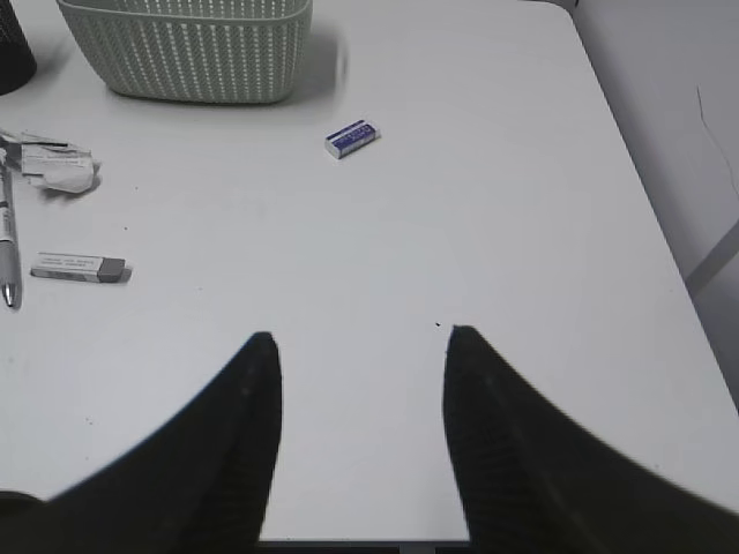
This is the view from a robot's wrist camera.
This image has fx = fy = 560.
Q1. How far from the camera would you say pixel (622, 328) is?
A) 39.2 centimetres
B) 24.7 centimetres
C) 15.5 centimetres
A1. A)

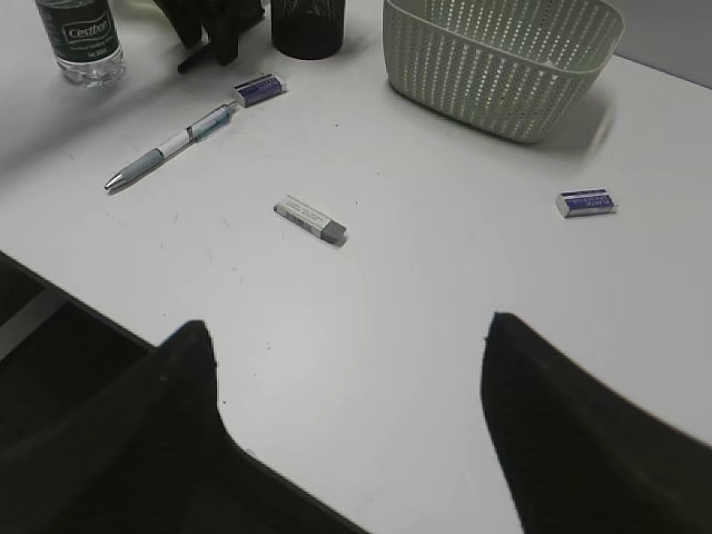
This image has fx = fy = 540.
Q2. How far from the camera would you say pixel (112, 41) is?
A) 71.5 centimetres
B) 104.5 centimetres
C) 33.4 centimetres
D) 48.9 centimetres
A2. D)

